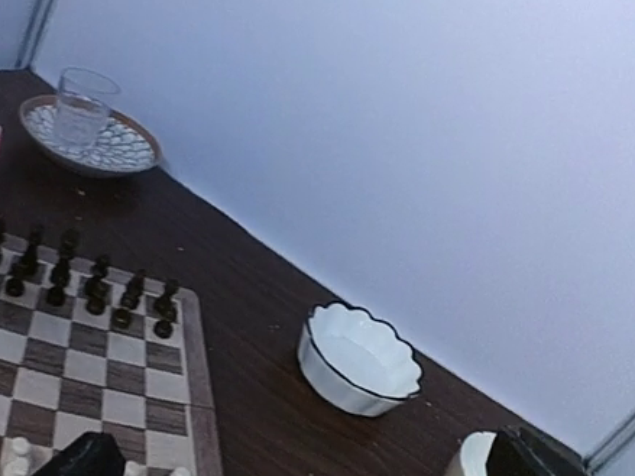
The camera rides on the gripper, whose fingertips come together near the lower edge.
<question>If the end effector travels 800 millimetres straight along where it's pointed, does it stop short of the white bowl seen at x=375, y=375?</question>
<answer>No</answer>
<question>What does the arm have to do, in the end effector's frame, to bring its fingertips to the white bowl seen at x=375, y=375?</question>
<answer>Right by 82 millimetres, down by 291 millimetres, forward by 327 millimetres</answer>
